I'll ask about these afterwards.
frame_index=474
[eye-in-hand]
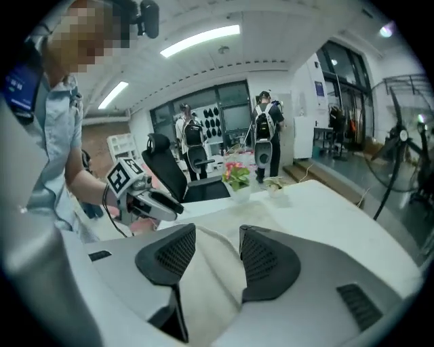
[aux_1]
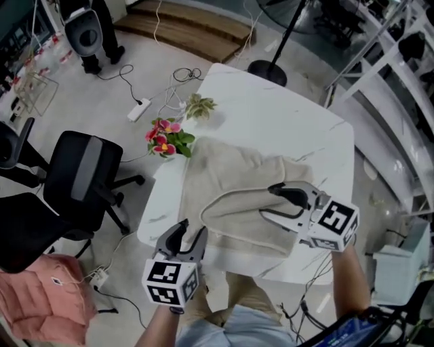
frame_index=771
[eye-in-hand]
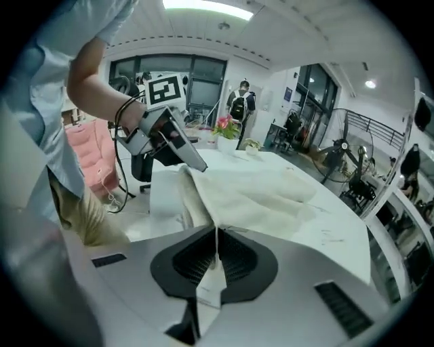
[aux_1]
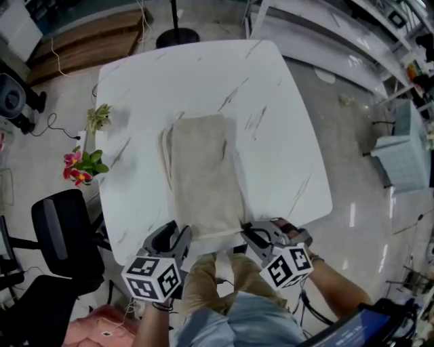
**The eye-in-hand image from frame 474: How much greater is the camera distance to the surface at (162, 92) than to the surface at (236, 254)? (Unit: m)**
2.33 m, approximately.

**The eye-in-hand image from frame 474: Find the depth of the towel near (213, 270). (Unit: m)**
Looks like 0.17 m.

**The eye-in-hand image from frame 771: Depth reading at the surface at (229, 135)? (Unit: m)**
Estimated at 0.38 m.

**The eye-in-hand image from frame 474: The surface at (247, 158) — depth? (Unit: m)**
About 2.55 m.

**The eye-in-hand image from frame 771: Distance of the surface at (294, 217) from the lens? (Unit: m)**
It's about 0.20 m away.

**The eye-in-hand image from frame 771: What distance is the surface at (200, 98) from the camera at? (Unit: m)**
2.56 m, roughly.

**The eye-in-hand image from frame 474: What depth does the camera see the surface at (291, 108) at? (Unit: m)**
Approximately 1.82 m.

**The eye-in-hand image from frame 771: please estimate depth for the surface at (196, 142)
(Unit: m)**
Around 0.65 m.

